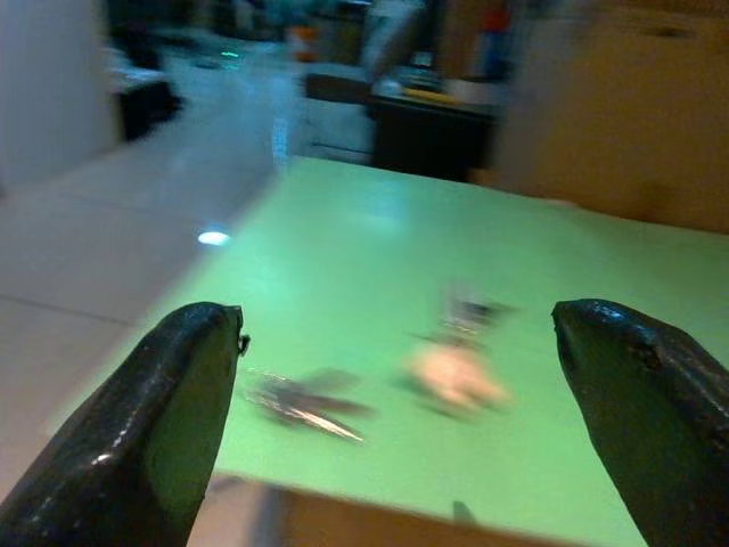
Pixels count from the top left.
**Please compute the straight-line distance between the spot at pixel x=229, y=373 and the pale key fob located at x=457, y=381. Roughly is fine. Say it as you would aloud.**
seventeen centimetres

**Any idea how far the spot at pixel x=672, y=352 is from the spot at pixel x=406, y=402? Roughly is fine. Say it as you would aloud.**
eighteen centimetres

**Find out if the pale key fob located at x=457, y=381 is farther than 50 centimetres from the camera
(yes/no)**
no

